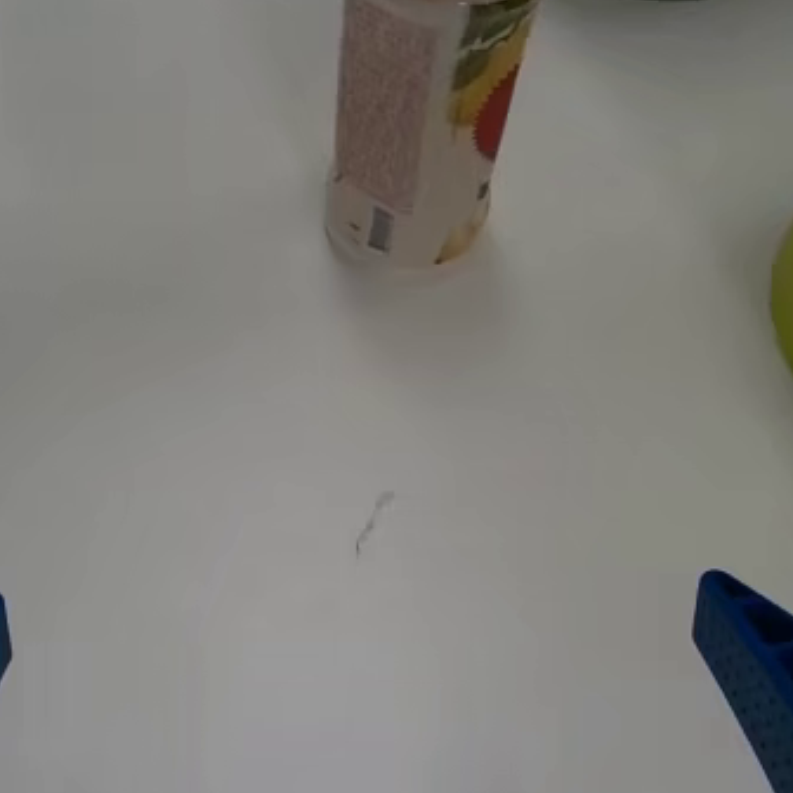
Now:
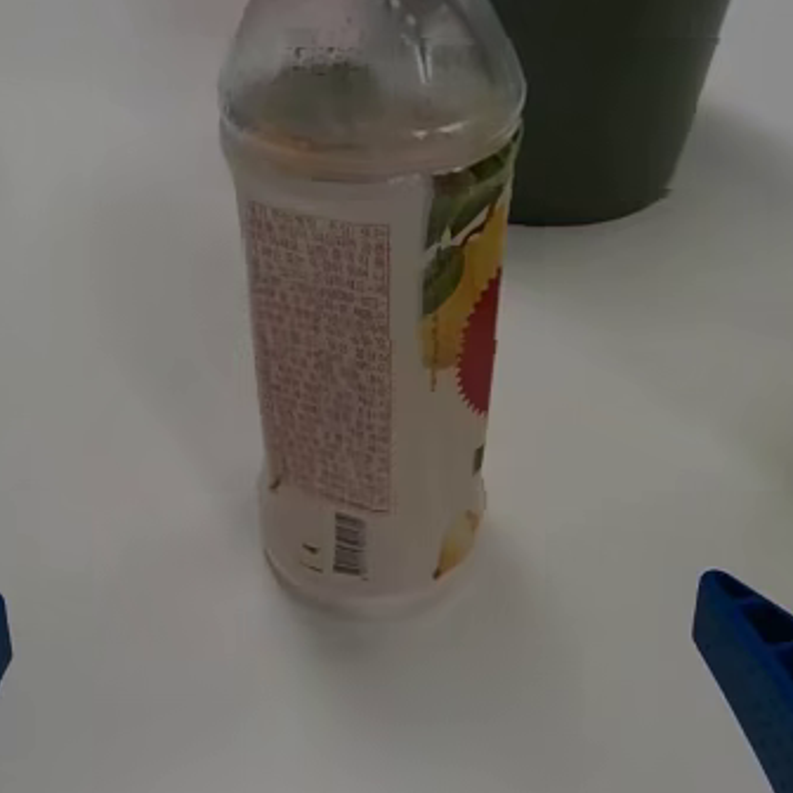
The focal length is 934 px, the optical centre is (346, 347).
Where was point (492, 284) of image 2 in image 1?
[510, 75]
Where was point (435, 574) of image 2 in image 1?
[437, 261]
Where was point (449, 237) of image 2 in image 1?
[480, 42]
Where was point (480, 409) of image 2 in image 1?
[488, 158]
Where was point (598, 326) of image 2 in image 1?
[636, 96]
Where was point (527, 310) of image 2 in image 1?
[584, 68]
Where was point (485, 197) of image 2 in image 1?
[511, 18]
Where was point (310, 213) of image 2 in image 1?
[387, 9]
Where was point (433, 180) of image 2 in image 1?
[471, 7]
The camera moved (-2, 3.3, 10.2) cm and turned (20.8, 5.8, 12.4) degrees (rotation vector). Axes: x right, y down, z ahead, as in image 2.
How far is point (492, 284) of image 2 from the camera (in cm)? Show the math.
Match in image 1: (510, 75)
Lens distortion: small
Without the rotation = (510, 75) rotated by (-20.8, -5.8, -12.4) degrees = (386, 403)
Parallax in y = 403 − 284 = 119 px
Pixels from centre = 403 − 347 = 56 px
Depth = (focal length × move down − pixels from centre × move ahead) / parallax = (934 × 3.3 − 56 × 10.2) / 119 = (3082.2 − 571.2) / 119 = 2511 / 119 = 21.1 cm
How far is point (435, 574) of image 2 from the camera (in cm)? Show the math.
Match in image 1: (437, 261)
Lens distortion: small
Without the rotation = (437, 261) rotated by (-20.8, -5.8, -12.4) degrees = (360, 596)
Parallax in x = 360 − 435 = -75 px
Pixels from centre = 360 − 346 = 14 px
Depth = (focal length × move right − pixels from centre × move ahead) / parallax = (934 × (-2) − 14 × 10.2) / (-75) = (-1868 − 142.8) / (-75) = -2010.8 / (-75) = 26.8 cm
